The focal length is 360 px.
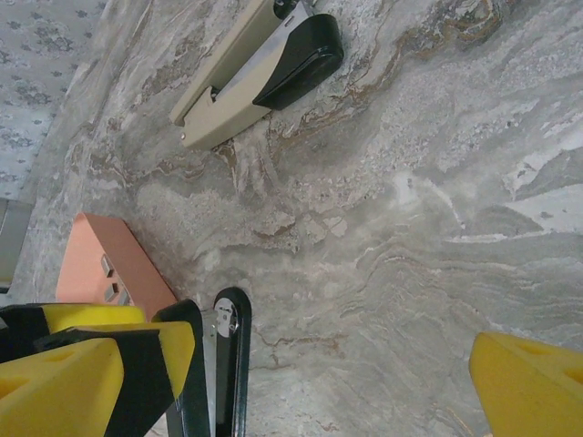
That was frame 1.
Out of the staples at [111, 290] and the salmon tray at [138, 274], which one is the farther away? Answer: staples
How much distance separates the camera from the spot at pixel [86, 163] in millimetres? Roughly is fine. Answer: 495
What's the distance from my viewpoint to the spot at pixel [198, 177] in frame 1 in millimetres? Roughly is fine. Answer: 311
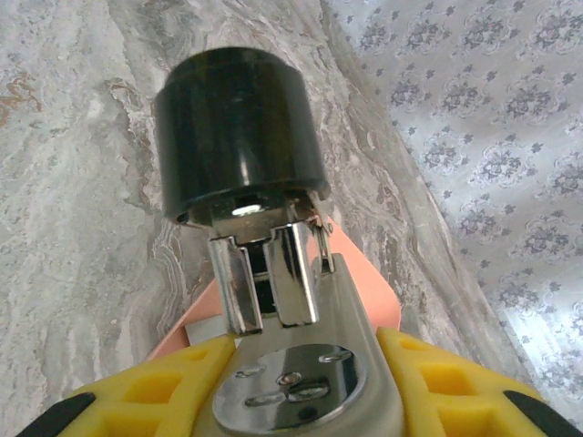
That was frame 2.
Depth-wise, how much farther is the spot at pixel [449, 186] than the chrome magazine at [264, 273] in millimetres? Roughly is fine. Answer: 469
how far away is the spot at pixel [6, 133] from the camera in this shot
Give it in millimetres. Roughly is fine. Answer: 189
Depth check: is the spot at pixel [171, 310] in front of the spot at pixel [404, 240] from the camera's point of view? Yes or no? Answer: Yes.
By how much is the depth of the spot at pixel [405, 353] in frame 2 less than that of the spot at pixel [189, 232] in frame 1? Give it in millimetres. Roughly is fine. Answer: 238
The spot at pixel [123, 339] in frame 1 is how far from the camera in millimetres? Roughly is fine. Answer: 155
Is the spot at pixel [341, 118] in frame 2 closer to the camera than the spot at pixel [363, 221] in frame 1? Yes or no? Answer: No.
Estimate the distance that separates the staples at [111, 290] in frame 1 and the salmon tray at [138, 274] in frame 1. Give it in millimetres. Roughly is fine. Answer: 104
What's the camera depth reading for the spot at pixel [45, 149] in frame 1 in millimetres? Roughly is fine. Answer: 637
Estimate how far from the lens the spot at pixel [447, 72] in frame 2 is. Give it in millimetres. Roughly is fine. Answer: 524
